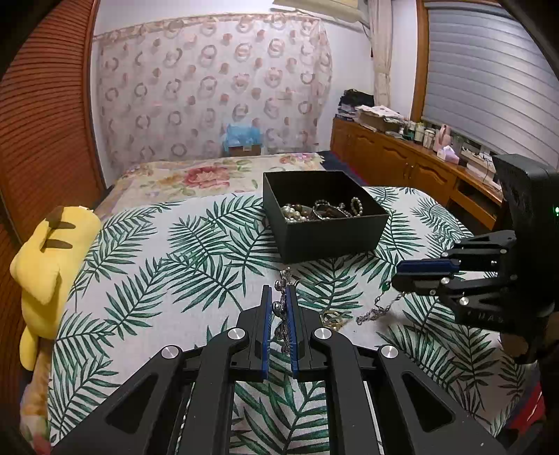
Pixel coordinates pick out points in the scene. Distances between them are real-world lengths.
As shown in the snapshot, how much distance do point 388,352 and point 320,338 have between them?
2.7 centimetres

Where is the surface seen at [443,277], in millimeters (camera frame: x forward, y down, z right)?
(130, 30, 128)

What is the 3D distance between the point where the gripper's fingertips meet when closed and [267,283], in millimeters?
86

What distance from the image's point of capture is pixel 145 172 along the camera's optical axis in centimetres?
107.3

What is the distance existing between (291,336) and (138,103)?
7.251 feet

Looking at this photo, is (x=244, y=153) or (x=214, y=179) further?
(x=244, y=153)

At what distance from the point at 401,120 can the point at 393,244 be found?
175.2 cm

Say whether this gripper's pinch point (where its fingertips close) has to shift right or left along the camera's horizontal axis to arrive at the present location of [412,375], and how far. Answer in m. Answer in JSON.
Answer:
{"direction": "right", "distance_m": 0.045}

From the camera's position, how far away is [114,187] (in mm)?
938

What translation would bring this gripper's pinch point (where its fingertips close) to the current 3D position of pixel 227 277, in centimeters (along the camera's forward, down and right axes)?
(8.8, 0.6, -5.4)

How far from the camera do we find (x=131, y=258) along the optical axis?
0.225 m

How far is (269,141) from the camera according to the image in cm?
201.9

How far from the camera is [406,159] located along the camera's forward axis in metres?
1.304

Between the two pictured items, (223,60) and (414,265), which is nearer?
(414,265)

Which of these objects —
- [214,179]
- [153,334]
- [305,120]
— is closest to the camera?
[153,334]

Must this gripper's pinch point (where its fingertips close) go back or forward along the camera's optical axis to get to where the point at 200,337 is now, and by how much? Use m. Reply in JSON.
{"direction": "forward", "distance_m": 0.033}

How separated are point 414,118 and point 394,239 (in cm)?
194.3

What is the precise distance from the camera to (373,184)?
1.694 m

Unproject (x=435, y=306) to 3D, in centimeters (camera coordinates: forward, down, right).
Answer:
(19.2, 7.9, 18.1)

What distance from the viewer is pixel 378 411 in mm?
50

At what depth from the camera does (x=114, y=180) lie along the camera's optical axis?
1676 millimetres

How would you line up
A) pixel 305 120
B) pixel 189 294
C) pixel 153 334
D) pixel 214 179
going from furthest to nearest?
pixel 305 120 → pixel 214 179 → pixel 189 294 → pixel 153 334

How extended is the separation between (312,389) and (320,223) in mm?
151

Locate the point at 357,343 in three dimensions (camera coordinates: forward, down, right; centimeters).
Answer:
(16.5, 9.3, 6.9)

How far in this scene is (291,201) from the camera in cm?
32.4

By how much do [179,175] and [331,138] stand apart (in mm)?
1752

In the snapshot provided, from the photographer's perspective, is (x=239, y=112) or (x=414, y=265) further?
(x=239, y=112)
